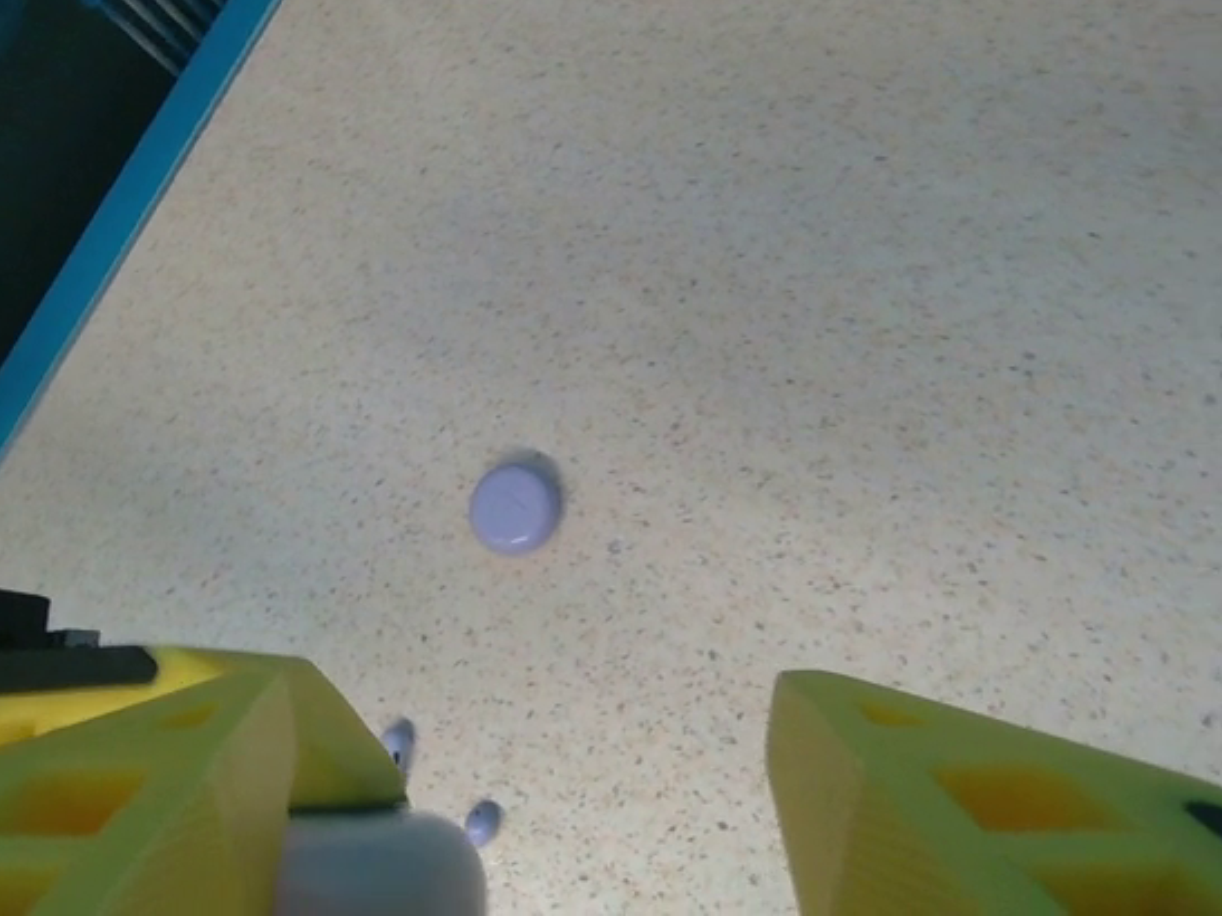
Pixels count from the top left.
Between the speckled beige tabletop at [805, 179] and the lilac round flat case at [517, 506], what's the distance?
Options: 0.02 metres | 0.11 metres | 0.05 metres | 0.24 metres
0.24 metres
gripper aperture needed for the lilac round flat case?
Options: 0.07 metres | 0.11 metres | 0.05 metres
0.05 metres
